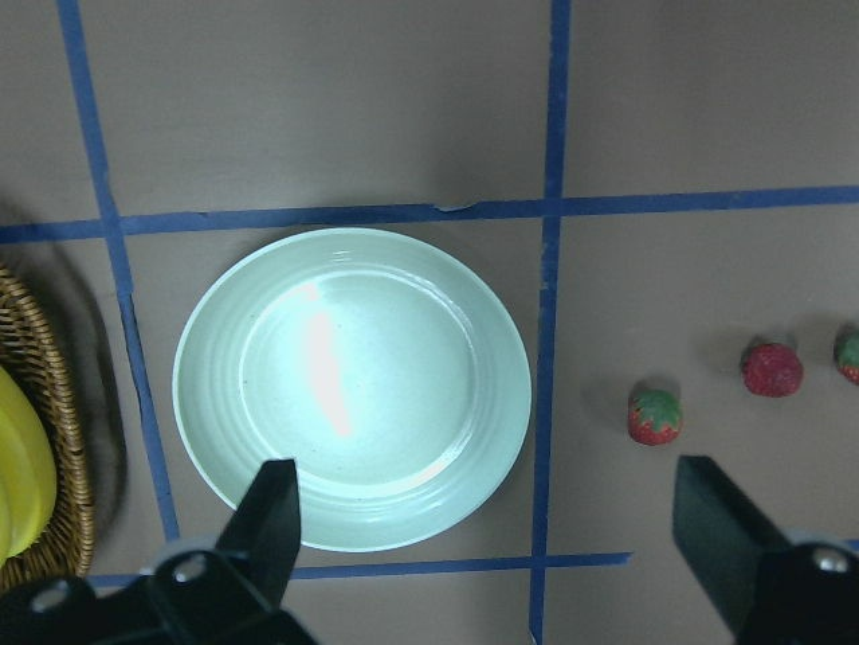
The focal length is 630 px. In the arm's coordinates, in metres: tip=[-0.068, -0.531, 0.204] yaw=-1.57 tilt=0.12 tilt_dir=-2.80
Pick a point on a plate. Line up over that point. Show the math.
Plate: pixel (353, 352)
Going straight down, the gripper lands at: (454, 285)
Error right in the image ≈ -0.058 m
Error up in the image ≈ -0.042 m
Image right, in the arm's axes = (cos(yaw), sin(yaw)) = (cos(-1.57), sin(-1.57)) = (0.001, -1.000)
Image up, in the arm's axes = (-sin(yaw), cos(yaw)) = (1.000, 0.001)
Move = error right * image right + error up * image up = -0.058 * (0.001, -1.000) + (-0.042) * (1.000, 0.001) = (-0.042, 0.058) m
Goal = tip + move = (-0.068, -0.531) + (-0.042, 0.058) = (-0.110, -0.473) m
Distance to move = sqrt((-0.042)^2 + 0.058^2) = 0.072 m
Lined up before moving (within 0.02 m)? 0.072 >= 0.02, so no
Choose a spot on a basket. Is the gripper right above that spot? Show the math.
Basket: pixel (31, 356)
Going straight down, the gripper lands at: (454, 285)
Error right in the image ≈ -0.234 m
Error up in the image ≈ -0.037 m
Image right, in the arm's axes = (cos(yaw), sin(yaw)) = (cos(-1.57), sin(-1.57)) = (0.001, -1.000)
Image up, in the arm's axes = (-sin(yaw), cos(yaw)) = (1.000, 0.001)
Move = error right * image right + error up * image up = -0.234 * (0.001, -1.000) + (-0.037) * (1.000, 0.001) = (-0.037, 0.234) m
Goal = tip + move = (-0.068, -0.531) + (-0.037, 0.234) = (-0.105, -0.297) m
Distance to move = sqrt((-0.037)^2 + 0.234^2) = 0.237 m
Lined up (within 0.02 m)? 0.237 >= 0.02, so no
